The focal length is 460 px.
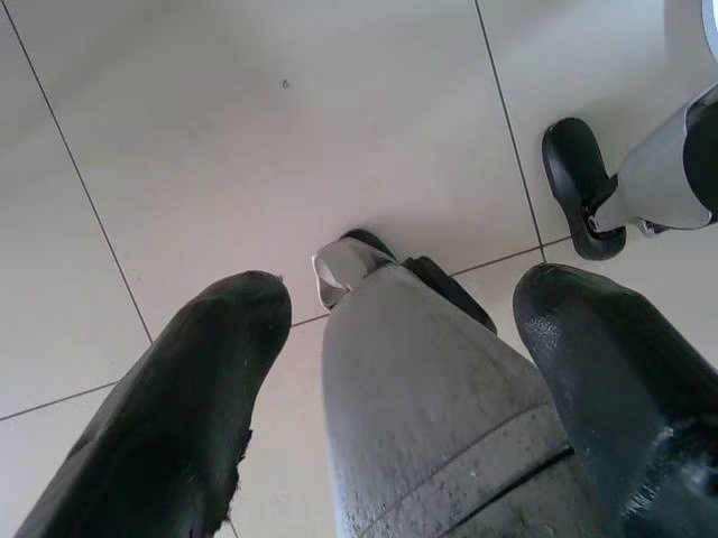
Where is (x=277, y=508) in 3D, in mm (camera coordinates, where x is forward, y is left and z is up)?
(671, 128, -358)

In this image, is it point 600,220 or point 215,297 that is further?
point 600,220

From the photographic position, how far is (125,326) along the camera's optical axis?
0.654 m

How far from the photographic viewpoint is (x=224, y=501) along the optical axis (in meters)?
0.071

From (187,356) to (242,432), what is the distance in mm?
20

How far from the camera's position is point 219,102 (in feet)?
1.965

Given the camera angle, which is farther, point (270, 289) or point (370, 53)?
point (370, 53)

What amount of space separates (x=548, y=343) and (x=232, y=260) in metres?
0.582

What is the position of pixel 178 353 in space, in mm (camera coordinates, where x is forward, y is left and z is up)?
(68, 28, -13)

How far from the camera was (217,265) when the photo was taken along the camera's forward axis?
2.068 ft

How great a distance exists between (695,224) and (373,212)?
1.205 ft

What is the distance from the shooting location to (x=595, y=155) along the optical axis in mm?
578

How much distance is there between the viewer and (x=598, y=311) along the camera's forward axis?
0.074 m

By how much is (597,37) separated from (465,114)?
0.193m

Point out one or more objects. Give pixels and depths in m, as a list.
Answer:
- floor tiles (281, 133): 0.602 m

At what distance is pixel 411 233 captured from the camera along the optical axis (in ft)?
2.033

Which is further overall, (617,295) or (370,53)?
(370,53)

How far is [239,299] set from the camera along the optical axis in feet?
0.279
